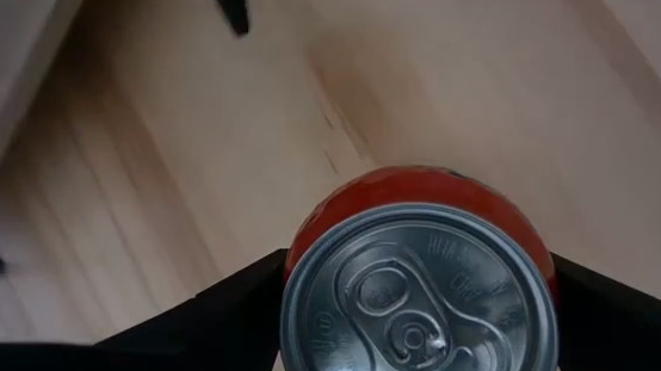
Do you know how far the fingertips are from the can at x=420, y=322?
Answer: approx 2.9 cm
